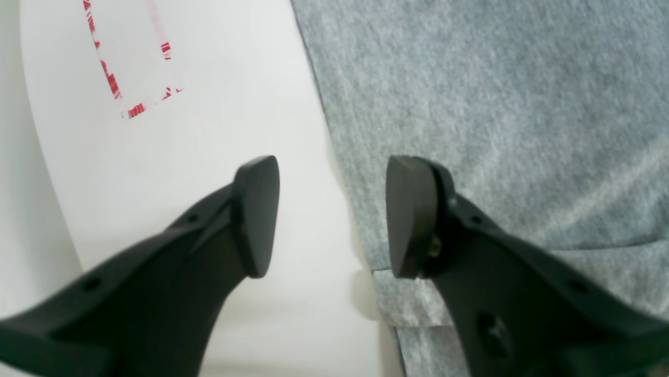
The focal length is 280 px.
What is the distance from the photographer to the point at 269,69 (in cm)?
21.9

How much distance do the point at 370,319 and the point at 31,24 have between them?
1.607ft

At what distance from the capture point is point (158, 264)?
63 millimetres

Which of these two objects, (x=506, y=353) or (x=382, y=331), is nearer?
(x=506, y=353)

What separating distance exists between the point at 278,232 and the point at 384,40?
16.5 cm

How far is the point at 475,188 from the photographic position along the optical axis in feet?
0.59

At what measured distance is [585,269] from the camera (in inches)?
6.49

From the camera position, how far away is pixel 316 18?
0.658ft

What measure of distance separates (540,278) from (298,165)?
0.605 ft

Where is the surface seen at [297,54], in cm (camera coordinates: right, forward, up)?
(-3.1, 20.9, 10.2)

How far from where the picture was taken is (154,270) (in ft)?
0.20

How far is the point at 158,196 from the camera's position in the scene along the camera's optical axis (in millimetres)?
282

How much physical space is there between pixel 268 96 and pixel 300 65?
0.04 meters

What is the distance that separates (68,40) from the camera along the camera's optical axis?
11.72 inches

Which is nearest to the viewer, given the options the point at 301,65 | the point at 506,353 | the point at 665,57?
the point at 506,353

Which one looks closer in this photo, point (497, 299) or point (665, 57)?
point (497, 299)

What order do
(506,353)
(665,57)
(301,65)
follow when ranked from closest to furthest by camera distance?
(506,353), (665,57), (301,65)

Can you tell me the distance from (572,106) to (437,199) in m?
0.14

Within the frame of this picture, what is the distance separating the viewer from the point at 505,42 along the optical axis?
0.17 m

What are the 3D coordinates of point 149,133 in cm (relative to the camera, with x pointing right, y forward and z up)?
(-18.5, 27.4, 5.6)

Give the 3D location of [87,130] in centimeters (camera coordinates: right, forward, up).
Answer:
(-27.5, 30.6, 6.7)

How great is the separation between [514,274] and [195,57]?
0.28 m
